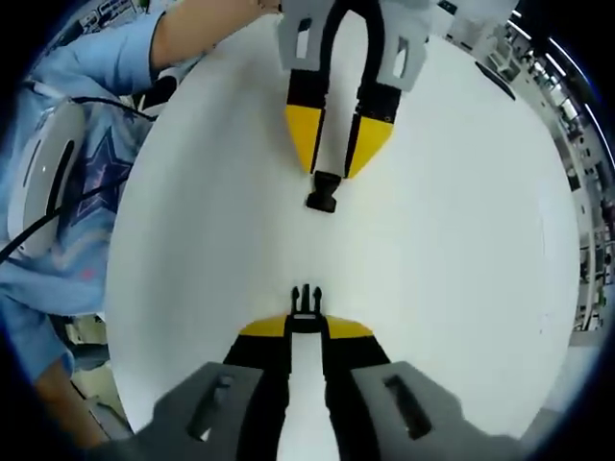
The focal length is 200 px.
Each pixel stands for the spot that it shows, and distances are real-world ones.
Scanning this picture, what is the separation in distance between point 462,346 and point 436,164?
0.173m

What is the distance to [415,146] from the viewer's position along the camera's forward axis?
15.9 cm

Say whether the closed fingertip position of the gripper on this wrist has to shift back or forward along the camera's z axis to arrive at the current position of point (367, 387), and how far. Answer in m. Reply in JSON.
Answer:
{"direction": "back", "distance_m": 0.084}

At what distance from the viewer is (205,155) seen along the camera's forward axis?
150 mm

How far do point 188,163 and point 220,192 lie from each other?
0.046 metres

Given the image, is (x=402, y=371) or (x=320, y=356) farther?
(x=320, y=356)

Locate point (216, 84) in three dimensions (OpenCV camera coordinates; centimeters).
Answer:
(-10.0, -16.2, 17.0)

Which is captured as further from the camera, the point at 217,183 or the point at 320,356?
the point at 217,183

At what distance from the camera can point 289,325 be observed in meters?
0.097

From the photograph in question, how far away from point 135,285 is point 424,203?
0.839ft

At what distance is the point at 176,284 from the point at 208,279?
29 millimetres

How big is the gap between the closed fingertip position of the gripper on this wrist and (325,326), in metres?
0.034

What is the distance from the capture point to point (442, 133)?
0.543 ft

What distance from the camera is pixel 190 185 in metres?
0.144

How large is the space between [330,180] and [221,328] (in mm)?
130

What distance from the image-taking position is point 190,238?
0.444 ft

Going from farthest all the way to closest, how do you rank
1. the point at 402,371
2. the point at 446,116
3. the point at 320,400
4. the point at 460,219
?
the point at 446,116 > the point at 460,219 > the point at 320,400 > the point at 402,371

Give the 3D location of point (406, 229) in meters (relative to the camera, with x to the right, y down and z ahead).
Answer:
(0.077, -0.001, 0.142)

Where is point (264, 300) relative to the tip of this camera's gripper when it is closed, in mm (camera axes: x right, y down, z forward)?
(-39, -8, 1)

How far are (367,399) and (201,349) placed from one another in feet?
0.432

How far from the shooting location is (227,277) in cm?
13.1

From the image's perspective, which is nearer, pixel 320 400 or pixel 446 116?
pixel 320 400

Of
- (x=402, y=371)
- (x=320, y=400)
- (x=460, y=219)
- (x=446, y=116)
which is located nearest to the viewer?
(x=402, y=371)

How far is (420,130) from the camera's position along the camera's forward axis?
164 millimetres

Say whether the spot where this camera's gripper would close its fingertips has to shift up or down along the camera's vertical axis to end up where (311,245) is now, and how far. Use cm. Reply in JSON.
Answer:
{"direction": "up", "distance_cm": 4.5}

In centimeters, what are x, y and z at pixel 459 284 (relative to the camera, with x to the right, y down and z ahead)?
(13.2, 4.7, 13.4)

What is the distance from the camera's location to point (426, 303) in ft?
0.429
